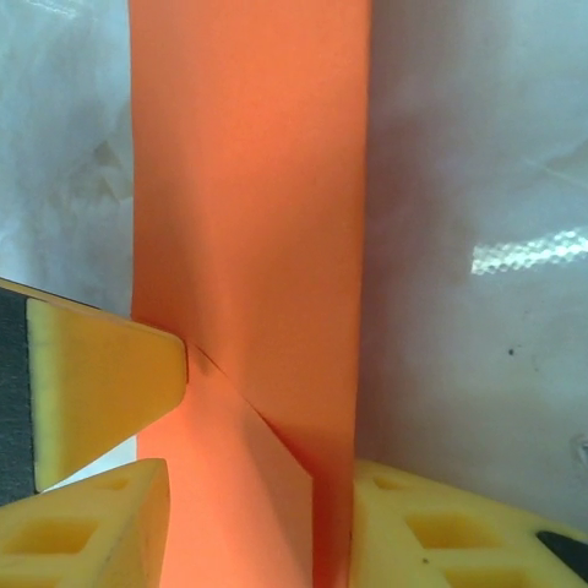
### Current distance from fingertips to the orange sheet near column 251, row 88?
About 77mm.

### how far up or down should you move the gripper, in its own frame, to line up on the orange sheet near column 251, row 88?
69mm up.

